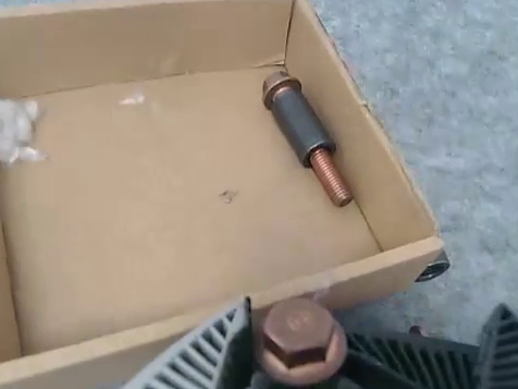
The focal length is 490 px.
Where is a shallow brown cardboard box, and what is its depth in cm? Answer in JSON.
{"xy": [101, 248], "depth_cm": 20.4}
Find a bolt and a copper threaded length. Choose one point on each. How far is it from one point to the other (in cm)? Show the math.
Bolt: at (299, 123), depth ≈ 22.7 cm
Copper threaded length: at (323, 167), depth ≈ 22.3 cm
Difference in the image plane ≈ 2.3 cm
Depth difference = 22.7 - 22.3 = 0.4 cm
Total distance = sqrt(difference in the image plane^2 + depth difference^2) = sqrt(2.3^2 + 0.4^2) = 2.3 cm
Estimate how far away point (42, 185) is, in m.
0.21
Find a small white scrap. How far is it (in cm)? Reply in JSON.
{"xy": [7, 136], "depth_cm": 21.2}
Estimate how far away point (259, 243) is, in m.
0.22
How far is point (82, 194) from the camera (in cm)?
21.2
